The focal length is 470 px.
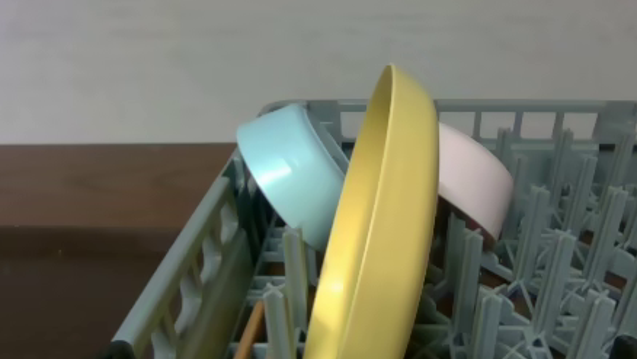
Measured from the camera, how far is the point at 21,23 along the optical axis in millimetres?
585

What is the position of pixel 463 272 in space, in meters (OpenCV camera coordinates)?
(0.087, 0.056, 0.275)

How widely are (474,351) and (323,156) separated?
153 millimetres

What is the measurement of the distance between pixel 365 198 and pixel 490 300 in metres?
0.102

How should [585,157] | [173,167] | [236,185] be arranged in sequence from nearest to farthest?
[236,185]
[585,157]
[173,167]

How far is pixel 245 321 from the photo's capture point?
1.074 feet

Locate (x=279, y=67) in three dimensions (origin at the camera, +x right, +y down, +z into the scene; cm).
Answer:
(-4.4, -13.3, 58.2)

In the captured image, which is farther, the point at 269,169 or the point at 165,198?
the point at 165,198

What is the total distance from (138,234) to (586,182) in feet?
1.324

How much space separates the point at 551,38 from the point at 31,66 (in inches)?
24.52

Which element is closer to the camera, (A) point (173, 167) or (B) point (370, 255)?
(B) point (370, 255)

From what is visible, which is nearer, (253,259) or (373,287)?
(373,287)

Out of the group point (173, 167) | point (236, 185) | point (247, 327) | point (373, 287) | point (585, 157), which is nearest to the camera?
point (373, 287)

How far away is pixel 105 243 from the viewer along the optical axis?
0.429 m

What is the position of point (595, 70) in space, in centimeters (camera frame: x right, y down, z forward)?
(33.7, -13.3, 55.2)

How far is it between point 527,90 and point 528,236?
12.18 inches

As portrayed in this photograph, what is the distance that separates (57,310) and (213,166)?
0.803 ft

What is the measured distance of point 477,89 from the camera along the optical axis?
0.577 m

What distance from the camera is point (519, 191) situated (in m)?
0.433

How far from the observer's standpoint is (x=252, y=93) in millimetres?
600

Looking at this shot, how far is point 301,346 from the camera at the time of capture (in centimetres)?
29.6

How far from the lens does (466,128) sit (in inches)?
19.49

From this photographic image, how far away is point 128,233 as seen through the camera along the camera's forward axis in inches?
17.01
